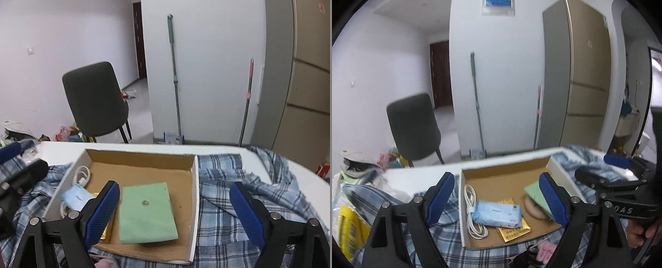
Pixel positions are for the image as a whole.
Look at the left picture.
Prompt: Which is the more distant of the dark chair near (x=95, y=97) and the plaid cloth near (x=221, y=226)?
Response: the dark chair

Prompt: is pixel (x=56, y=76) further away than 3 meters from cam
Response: nope

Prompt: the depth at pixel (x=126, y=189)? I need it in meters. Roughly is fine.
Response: 0.22 meters

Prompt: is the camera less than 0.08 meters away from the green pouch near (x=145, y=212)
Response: nope

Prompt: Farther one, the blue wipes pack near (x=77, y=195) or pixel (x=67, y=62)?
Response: pixel (x=67, y=62)

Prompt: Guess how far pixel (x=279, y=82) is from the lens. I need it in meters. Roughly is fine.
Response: 0.70 meters

